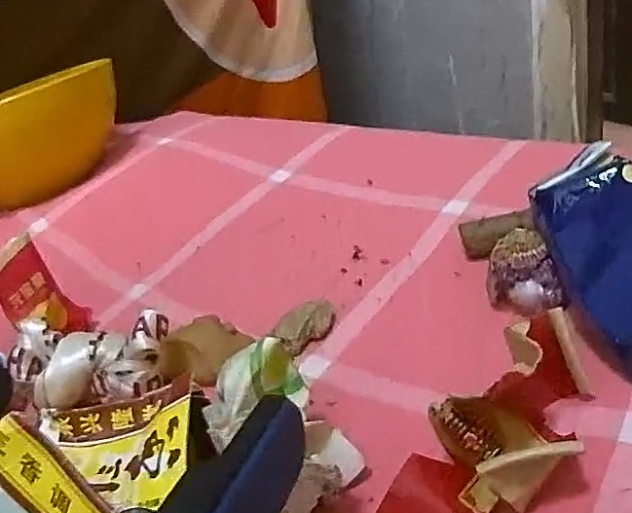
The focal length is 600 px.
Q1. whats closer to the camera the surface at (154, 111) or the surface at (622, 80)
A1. the surface at (154, 111)

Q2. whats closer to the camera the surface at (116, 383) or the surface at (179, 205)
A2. the surface at (116, 383)

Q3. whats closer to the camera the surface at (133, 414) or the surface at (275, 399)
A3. the surface at (275, 399)

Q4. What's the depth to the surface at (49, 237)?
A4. 31.1 centimeters

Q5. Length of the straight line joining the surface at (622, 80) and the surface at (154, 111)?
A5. 122.3 centimeters

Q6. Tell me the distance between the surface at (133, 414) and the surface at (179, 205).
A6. 16.6 centimeters

